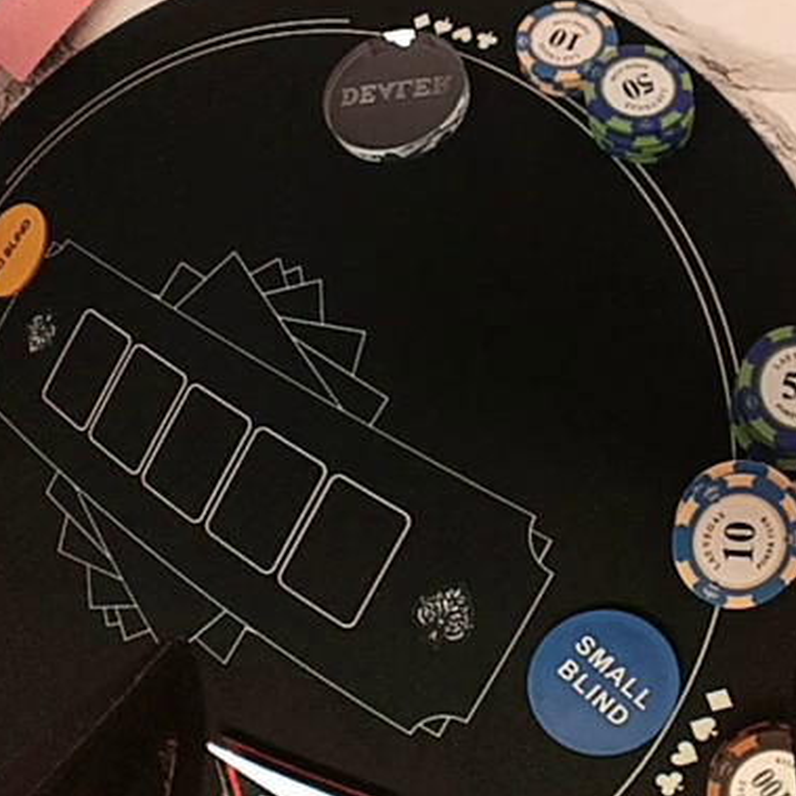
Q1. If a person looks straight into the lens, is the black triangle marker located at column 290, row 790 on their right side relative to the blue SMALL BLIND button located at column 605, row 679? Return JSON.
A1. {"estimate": "yes"}

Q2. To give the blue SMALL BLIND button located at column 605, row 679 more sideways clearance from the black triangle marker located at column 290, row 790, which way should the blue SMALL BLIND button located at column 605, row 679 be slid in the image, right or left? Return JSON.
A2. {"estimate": "right"}

